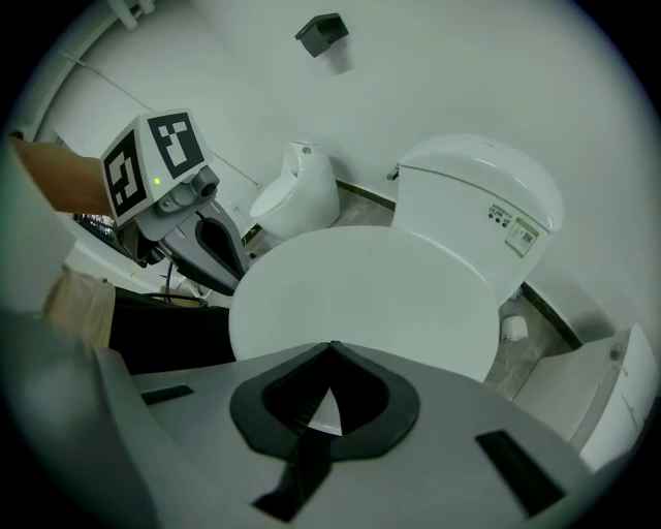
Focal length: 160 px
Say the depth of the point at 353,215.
118.0 cm.
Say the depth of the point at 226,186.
126.0 cm.
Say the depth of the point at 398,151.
60.9 cm.
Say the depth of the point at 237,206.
143.1 cm.
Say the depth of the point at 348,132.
74.6 cm.
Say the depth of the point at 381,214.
107.2 cm.
